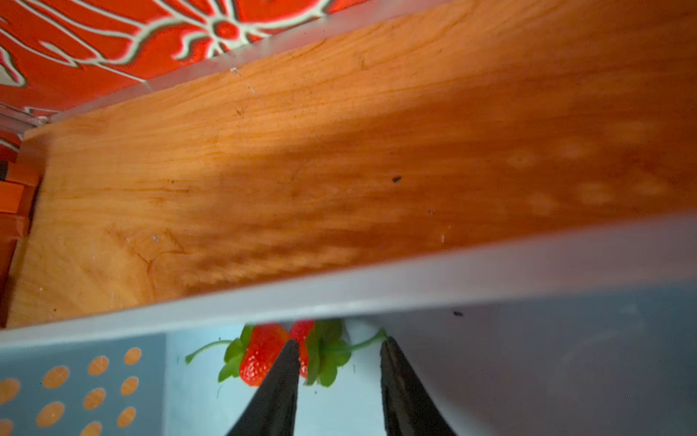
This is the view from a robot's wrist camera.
Compared with the jaws, the thin stem seen at 219,342 is off to the left.
Compared with the jaws, the strawberry seen at 308,324 is off to the left.
The forward offset of the strawberry seen at 308,324 from the gripper's fingertips along the tool axis is 1.9 cm.
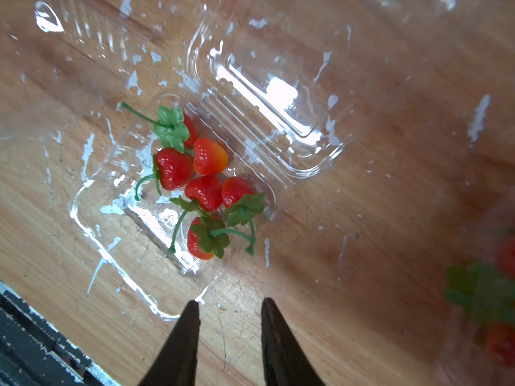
Compared with the jaws, the container seen at 468,366 is off to the right.
Compared with the jaws, the bright red strawberry seen at 210,160 is off to the left.
The forward offset of the bright red strawberry seen at 210,160 from the gripper's fingertips along the tool axis is 6.9 cm.
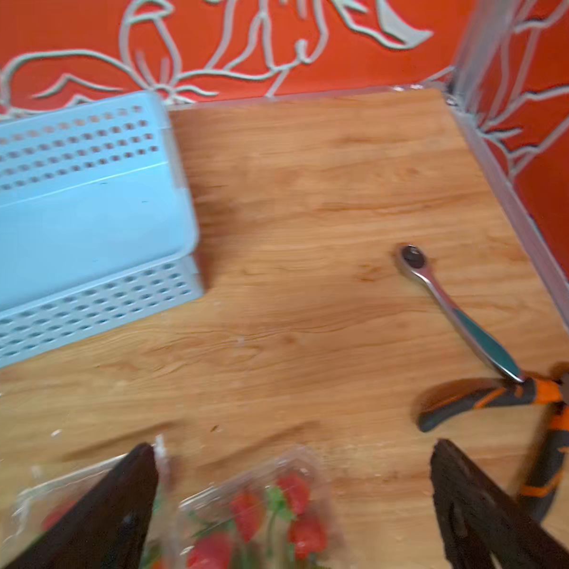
Compared with the jaws, the container seen at 243,524 is off to the left.
Compared with the jaws, the light-blue perforated basket seen at 25,228 is off to the left.
The forward offset of the light-blue perforated basket seen at 25,228 from the gripper's fingertips along the tool axis is 27.8 cm.
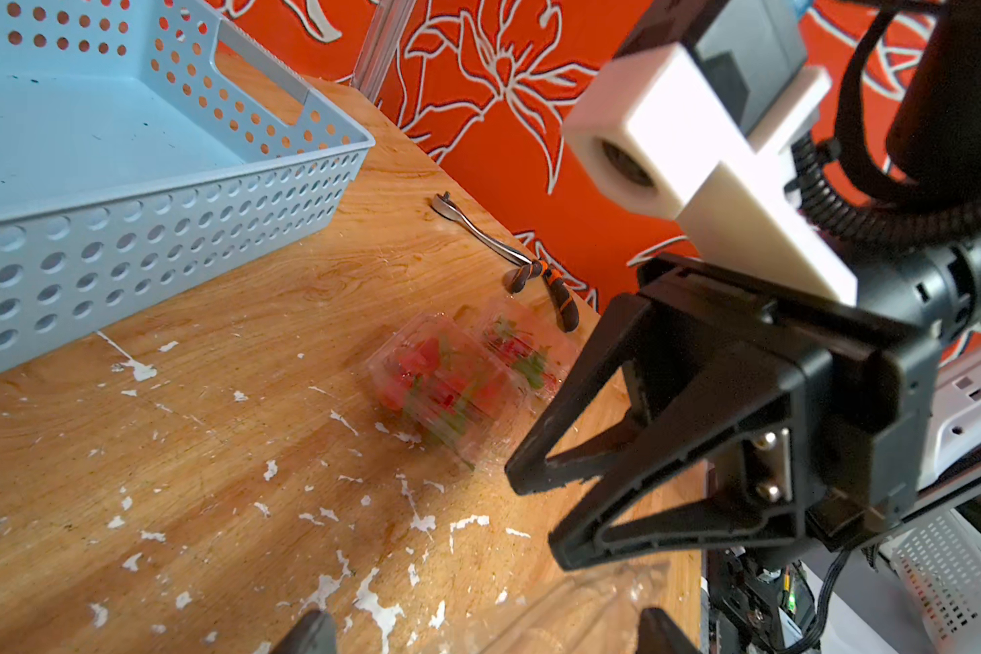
Compared with the jaws, the blue basket seen at 64,173 is off to the left.
The forward offset of the blue basket seen at 64,173 from the gripper's fingertips along the tool axis is 22.4 cm.
